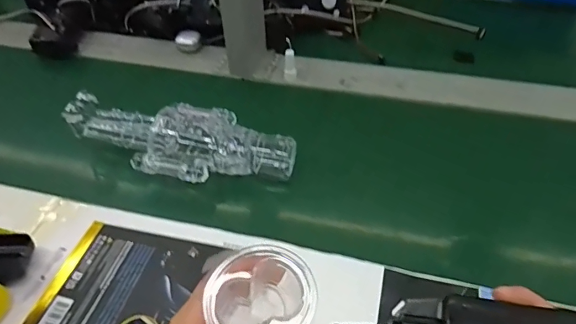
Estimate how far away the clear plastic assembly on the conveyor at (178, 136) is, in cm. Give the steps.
Opposite edges: (61, 116), (296, 150)
Real size: about 30.8 cm
Size in the image = sqrt((296 - 61)^2 + (150 - 116)^2) = 237 px
Focal length: about 440 px
Depth = focal length * real size / size in the image = 440 * 30.8 / 237 = 57.2 cm
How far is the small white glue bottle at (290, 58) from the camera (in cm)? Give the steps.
Opposite edges: (288, 37), (288, 80)
Real size: about 6.8 cm
Size in the image = 80 - 37 = 43 px
Depth = focal length * real size / size in the image = 440 * 6.8 / 43 = 69.6 cm
